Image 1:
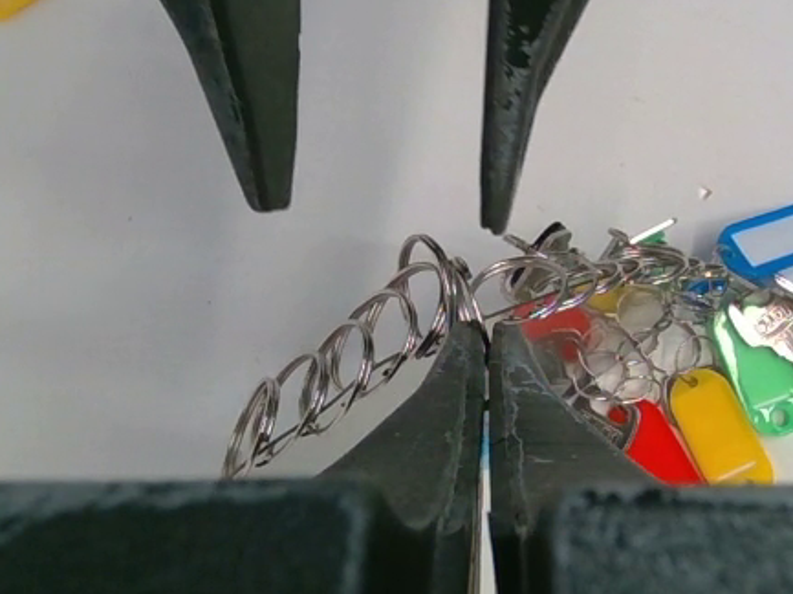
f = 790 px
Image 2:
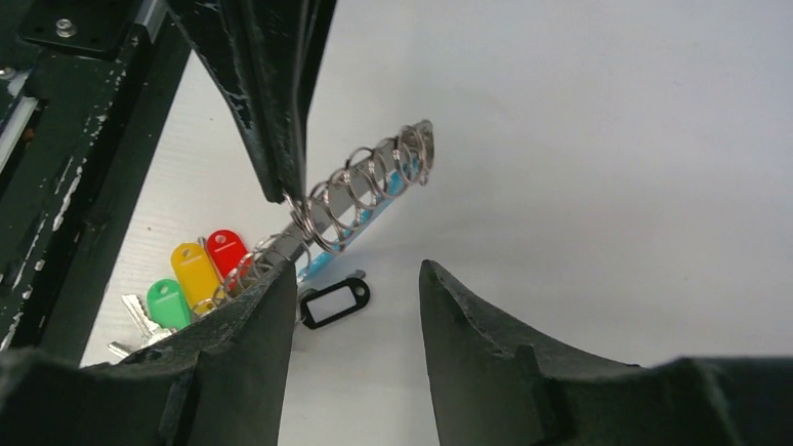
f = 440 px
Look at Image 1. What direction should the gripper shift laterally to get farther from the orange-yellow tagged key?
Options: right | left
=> left
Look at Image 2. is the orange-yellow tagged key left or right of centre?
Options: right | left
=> left
